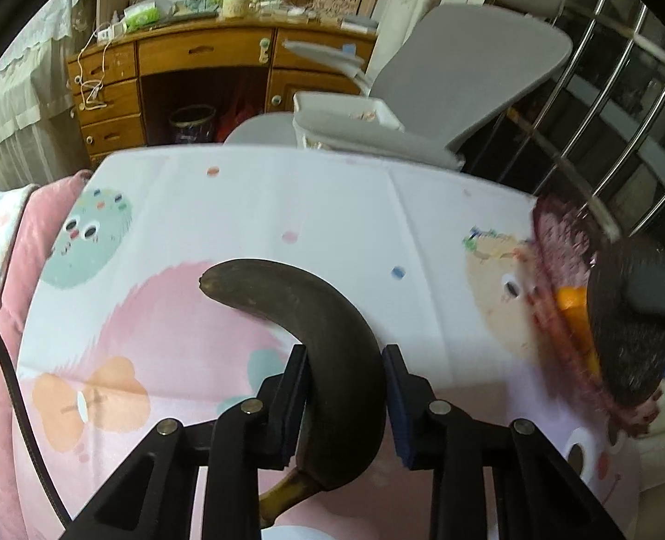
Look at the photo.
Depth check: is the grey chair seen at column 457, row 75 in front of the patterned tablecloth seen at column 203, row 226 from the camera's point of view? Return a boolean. false
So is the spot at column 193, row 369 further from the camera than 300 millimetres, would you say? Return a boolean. false
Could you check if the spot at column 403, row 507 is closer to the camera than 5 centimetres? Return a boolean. false
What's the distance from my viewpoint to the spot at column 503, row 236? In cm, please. 28.9
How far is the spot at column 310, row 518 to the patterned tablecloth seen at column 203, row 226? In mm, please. 219
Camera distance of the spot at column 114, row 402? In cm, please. 12.4
